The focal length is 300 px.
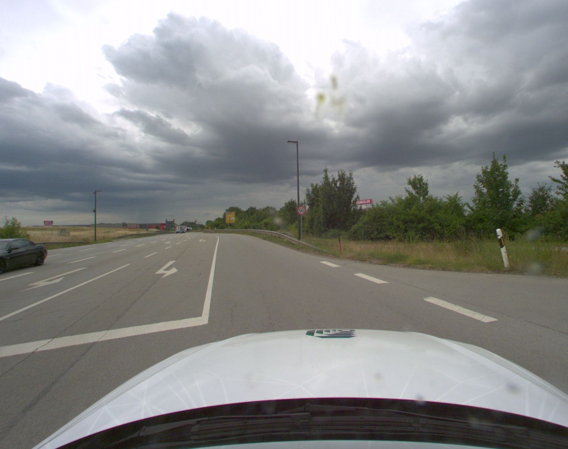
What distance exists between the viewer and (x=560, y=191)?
15681 millimetres

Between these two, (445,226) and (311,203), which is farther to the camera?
(311,203)

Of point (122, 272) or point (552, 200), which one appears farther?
point (552, 200)

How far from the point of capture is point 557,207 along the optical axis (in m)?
14.4

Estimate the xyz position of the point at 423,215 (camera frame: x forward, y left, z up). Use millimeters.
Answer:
(17992, -8928, 589)

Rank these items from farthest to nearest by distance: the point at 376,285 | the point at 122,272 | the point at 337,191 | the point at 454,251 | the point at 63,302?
1. the point at 337,191
2. the point at 122,272
3. the point at 454,251
4. the point at 63,302
5. the point at 376,285

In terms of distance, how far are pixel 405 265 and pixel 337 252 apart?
380 centimetres

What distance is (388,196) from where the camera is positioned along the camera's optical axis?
65.5 feet

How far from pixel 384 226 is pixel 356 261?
919 centimetres

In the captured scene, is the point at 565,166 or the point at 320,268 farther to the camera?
the point at 565,166

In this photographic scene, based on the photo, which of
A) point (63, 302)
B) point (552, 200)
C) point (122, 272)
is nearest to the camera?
point (63, 302)

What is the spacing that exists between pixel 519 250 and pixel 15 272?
18.6 meters

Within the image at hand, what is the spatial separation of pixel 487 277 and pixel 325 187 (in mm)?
22203

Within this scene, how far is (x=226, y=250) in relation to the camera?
1840 cm

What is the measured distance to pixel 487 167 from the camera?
1628 centimetres

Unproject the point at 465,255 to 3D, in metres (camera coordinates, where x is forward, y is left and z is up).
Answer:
(9.48, -6.25, -1.05)

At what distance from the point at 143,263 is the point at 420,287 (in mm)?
12286

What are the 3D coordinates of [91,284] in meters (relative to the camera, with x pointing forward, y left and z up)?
(9.56, 5.38, -1.67)

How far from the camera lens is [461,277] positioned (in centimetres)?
656

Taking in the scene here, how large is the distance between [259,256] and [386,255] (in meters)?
6.12

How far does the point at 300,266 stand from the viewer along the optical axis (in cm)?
1026

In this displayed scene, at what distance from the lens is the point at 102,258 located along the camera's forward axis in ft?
60.8

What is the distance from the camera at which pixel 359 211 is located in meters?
24.9
